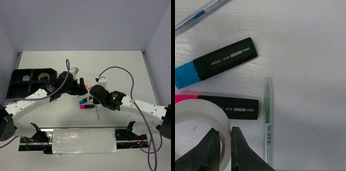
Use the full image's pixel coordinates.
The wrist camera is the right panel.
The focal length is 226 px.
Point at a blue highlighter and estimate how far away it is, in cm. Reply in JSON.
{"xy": [215, 62], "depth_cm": 25.9}
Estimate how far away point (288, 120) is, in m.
0.263
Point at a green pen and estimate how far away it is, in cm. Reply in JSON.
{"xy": [268, 118], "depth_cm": 26.5}
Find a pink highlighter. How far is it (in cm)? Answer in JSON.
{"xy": [238, 107], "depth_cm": 26.1}
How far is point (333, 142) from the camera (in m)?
0.255
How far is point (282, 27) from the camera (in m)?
0.254
